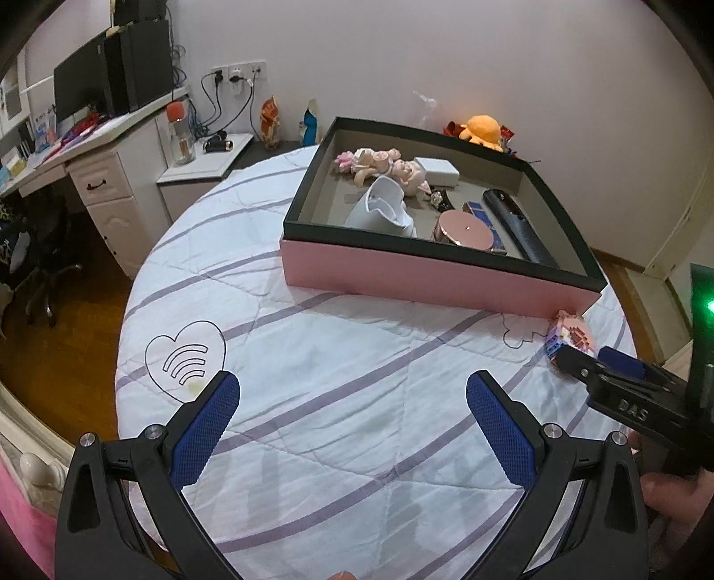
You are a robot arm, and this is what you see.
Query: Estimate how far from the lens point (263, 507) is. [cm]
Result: about 11.1 cm
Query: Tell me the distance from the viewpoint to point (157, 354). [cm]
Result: about 15.6 cm
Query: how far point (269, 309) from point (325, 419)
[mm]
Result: about 86 mm
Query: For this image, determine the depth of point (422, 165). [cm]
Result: about 30.0 cm
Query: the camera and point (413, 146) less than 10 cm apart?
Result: no
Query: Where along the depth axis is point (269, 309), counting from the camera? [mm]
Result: about 190 mm
